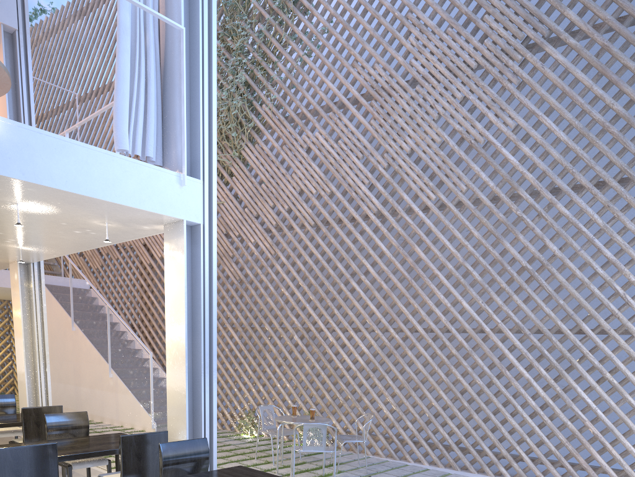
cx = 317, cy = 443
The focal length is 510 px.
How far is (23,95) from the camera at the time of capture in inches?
123

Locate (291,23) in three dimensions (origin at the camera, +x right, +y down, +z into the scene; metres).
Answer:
(-0.19, -3.01, 3.66)

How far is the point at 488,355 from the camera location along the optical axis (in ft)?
10.3

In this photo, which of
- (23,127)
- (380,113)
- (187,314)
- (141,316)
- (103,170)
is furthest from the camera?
(141,316)

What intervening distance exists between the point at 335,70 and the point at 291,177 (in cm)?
72

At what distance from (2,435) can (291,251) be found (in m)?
2.37

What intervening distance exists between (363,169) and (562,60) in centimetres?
126

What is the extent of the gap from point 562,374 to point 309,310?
6.09 feet

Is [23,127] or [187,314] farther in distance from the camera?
[187,314]

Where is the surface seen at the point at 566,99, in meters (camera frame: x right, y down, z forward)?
(1.81, -2.50, 3.71)

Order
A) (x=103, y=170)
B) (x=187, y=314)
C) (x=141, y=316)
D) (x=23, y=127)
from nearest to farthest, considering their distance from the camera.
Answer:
1. (x=23, y=127)
2. (x=103, y=170)
3. (x=187, y=314)
4. (x=141, y=316)

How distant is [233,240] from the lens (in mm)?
4331

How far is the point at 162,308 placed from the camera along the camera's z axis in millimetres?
4924

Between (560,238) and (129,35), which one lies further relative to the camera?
(560,238)

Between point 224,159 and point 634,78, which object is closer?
point 634,78

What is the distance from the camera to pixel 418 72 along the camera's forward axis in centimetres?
324

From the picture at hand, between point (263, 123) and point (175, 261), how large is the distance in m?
2.60

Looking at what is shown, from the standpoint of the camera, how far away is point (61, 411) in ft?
8.60

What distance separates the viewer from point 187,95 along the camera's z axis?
6.63 feet

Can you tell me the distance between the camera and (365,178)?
348cm

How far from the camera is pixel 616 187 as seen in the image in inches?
105

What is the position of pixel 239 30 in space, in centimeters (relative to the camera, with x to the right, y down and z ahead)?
(-59, -310, 383)

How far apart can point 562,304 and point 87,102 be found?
17.2 feet
